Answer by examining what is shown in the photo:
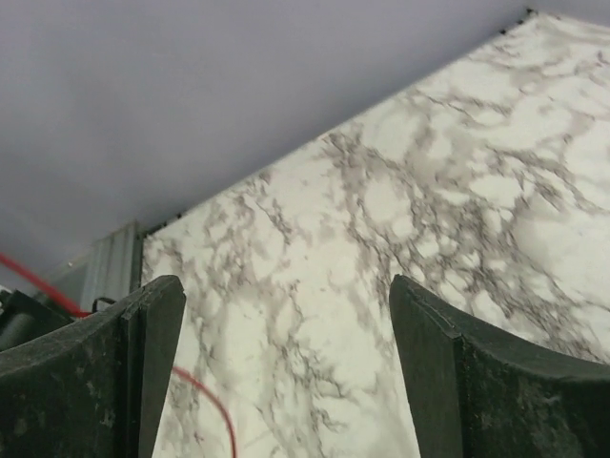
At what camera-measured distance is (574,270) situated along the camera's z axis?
1.135ft

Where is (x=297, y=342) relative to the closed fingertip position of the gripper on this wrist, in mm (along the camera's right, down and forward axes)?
(0, 94, 266)

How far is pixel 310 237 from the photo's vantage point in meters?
0.51

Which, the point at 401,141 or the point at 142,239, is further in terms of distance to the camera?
the point at 142,239

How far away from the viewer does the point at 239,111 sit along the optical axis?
0.65 meters

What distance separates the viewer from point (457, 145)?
50.5cm

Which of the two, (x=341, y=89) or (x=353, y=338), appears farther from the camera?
(x=341, y=89)

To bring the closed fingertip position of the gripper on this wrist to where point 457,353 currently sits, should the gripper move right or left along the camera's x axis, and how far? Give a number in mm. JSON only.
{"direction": "right", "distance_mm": 39}

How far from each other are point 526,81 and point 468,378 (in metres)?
0.56

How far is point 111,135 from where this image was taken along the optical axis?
0.62 metres

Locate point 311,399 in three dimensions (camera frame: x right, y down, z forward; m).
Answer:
(0.005, 0.152, 0.369)

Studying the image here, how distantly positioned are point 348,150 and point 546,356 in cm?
53.7

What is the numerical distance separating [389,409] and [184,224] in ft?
1.44

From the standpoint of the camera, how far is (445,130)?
1.757ft

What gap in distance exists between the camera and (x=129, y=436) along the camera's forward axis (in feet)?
0.33

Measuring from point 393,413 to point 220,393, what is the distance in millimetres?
177

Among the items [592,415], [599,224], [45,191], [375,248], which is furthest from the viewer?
[45,191]

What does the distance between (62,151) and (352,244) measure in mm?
464

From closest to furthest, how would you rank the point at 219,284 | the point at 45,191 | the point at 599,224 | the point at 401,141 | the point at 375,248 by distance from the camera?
the point at 599,224 → the point at 375,248 → the point at 219,284 → the point at 401,141 → the point at 45,191

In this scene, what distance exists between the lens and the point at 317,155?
0.62 metres

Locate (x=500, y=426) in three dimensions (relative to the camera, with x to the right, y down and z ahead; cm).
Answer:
(3.2, 3.2, 6.7)

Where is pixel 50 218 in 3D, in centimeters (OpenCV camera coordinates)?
(-42.2, -1.8, 67.6)

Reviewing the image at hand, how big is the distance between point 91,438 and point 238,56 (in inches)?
23.56

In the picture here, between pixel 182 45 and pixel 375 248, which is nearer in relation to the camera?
pixel 375 248

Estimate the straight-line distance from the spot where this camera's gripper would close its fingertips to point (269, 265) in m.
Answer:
0.36

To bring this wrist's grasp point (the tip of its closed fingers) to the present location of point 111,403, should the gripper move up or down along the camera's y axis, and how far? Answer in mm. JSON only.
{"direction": "down", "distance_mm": 20}

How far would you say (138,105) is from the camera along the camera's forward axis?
1.986ft
